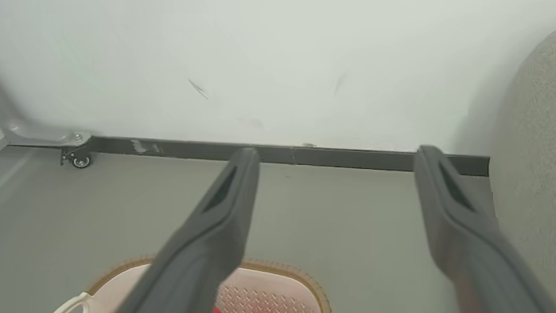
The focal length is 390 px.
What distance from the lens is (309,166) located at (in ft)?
2.579

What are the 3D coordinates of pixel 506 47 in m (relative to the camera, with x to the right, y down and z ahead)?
(0.309, -0.147, 0.503)

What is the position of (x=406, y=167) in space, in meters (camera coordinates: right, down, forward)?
(0.239, 0.021, 0.715)

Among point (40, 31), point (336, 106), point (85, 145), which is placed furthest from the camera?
point (85, 145)

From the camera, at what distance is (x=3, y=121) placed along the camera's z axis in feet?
2.964

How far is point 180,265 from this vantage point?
76 mm

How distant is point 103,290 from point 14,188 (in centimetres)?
58.1

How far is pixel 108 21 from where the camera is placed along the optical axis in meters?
0.698

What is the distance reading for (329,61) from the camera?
24.14 inches

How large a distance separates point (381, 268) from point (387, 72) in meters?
0.300

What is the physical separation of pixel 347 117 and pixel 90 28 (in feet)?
1.576

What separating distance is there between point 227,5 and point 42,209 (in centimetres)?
57.9

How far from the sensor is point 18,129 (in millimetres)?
908

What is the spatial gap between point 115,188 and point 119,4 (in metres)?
0.376

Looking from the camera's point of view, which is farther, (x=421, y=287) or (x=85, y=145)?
(x=85, y=145)

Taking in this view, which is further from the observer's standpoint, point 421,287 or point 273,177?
point 273,177

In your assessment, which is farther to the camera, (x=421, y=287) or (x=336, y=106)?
(x=336, y=106)

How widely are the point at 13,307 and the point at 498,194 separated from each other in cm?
76.4

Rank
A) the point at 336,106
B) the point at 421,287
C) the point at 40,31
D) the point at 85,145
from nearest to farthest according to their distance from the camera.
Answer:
the point at 421,287 → the point at 336,106 → the point at 40,31 → the point at 85,145

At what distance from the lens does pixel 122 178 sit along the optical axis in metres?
0.876

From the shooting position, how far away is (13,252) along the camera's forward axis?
777 mm

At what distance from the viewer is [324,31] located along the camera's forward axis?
0.580 metres

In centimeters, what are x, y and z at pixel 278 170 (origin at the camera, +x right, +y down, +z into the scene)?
(0.3, 2.9, 79.8)
